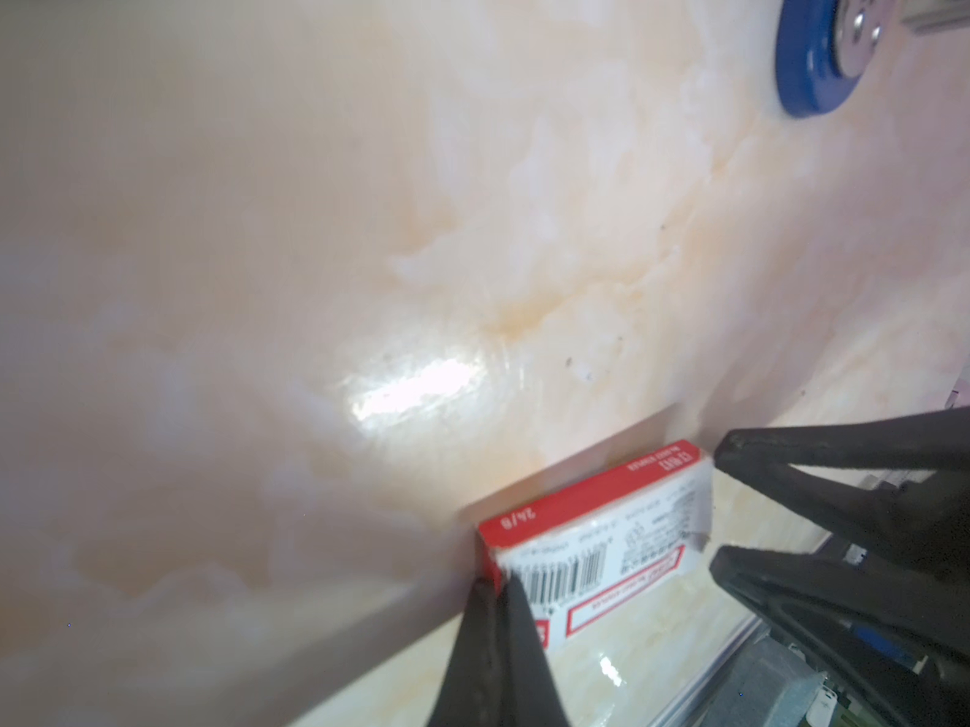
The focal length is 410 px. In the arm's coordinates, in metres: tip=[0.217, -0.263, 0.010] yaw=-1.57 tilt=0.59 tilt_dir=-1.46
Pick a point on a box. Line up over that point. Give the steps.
Box: pixel (589, 545)
Going straight down, the gripper lands at: (477, 586)
Gap right in the image ≈ 0.023 m
Gap up in the image ≈ 0.010 m
Image right, in the arm's axes = (cos(yaw), sin(yaw)) = (cos(-1.57), sin(-1.57)) = (0.001, -1.000)
Image up, in the arm's axes = (-sin(yaw), cos(yaw)) = (1.000, 0.001)
Move = gap right × image right + gap up × image up = 0.023 × (0.001, -1.000) + 0.010 × (1.000, 0.001) = (0.010, -0.023) m
Target = tip + move = (0.217, -0.263) + (0.010, -0.023) = (0.227, -0.286) m
Length of the move = √(0.010² + (-0.023)²) = 0.025 m
Lined up before the move (within 0.02 m)? 0.025 ≥ 0.02, so no
